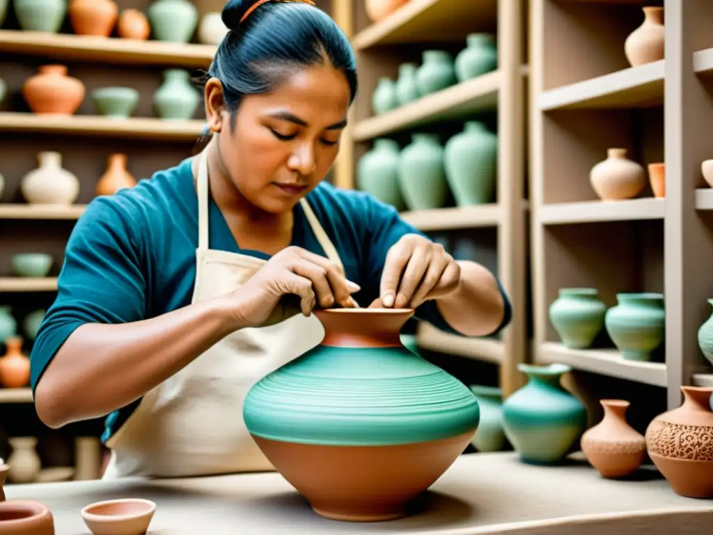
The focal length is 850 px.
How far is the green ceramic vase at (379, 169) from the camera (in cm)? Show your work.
Edge pixels: (380, 138), (385, 203)
Actual size ~ 30.0 cm
Apparent size = sqrt((385 - 380)**2 + (203 - 138)**2) = 65 px
Depth = focal length * actual size / apparent size = 850 * 30.0 / 65 = 392.3 cm
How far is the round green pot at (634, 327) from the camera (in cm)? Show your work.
Edge pixels: (634, 293), (635, 360)
Actual size ~ 16.3 cm
Apparent size = sqrt((635 - 634)**2 + (360 - 293)**2) = 67 px
Depth = focal length * actual size / apparent size = 850 * 16.3 / 67 = 206.8 cm
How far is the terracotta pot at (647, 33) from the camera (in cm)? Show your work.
Edge pixels: (644, 6), (644, 64)
Actual size ~ 14.3 cm
Apparent size = 64 - 6 = 58 px
Depth = focal length * actual size / apparent size = 850 * 14.3 / 58 = 209.6 cm
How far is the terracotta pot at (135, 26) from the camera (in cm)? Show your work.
Edge pixels: (116, 25), (149, 25)
Actual size ~ 17.2 cm
Apparent size = 149 - 116 = 33 px
Depth = focal length * actual size / apparent size = 850 * 17.2 / 33 = 443.0 cm
